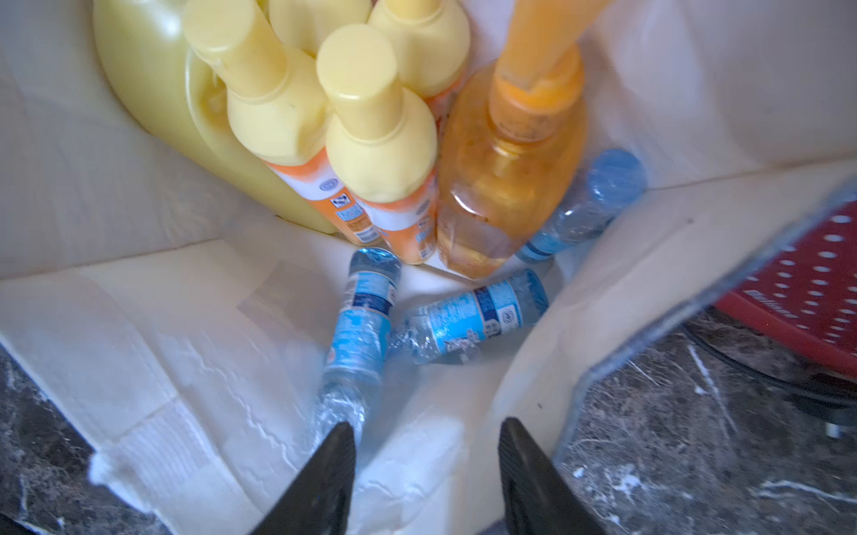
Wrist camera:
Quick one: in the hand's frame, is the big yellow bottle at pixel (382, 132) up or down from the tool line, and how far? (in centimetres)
8 up
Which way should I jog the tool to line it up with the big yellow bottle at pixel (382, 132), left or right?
left
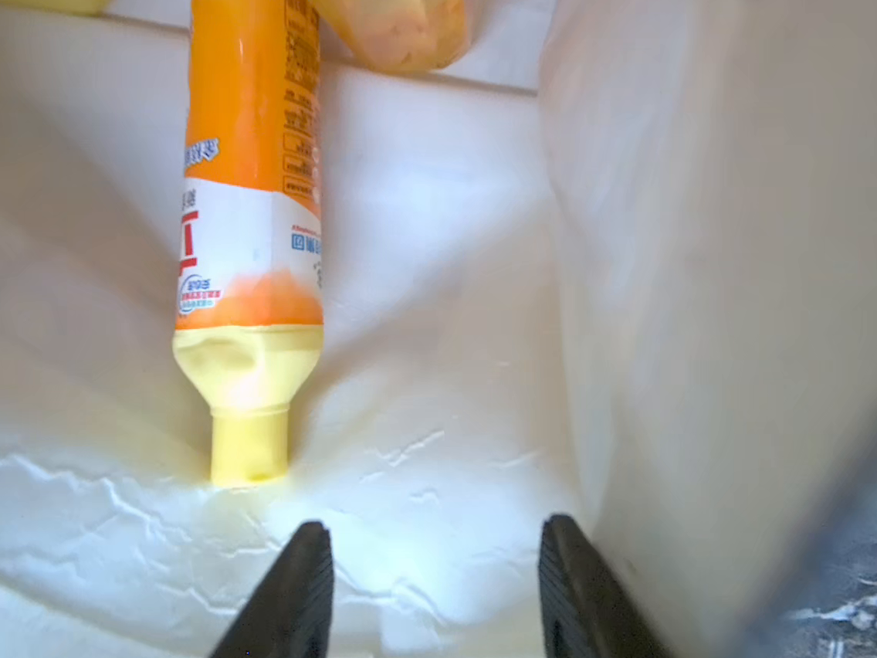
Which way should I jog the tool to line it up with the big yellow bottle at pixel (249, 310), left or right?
left
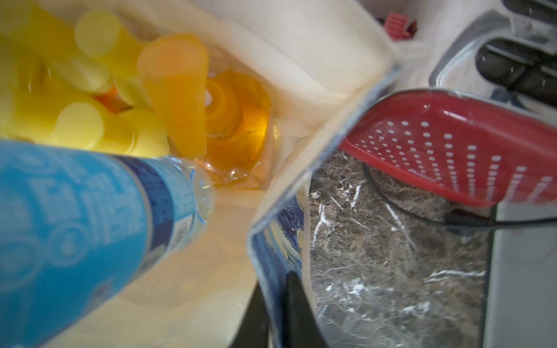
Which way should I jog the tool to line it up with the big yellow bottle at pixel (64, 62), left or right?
left
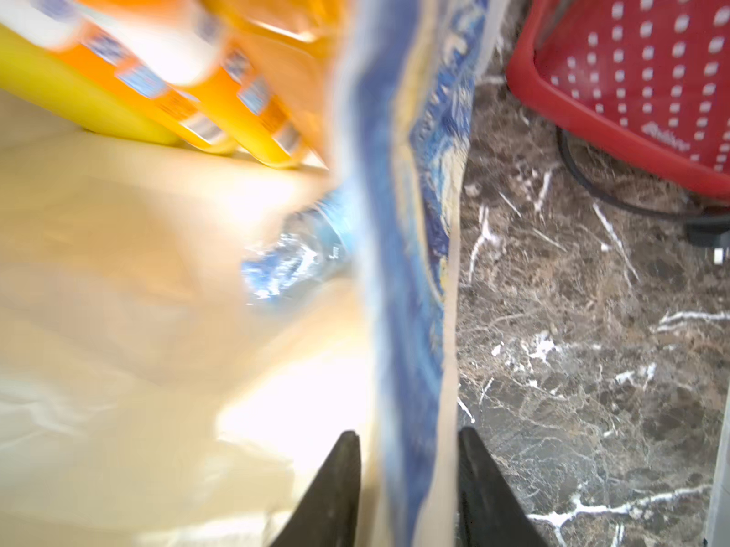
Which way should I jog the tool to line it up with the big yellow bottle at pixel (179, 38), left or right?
left
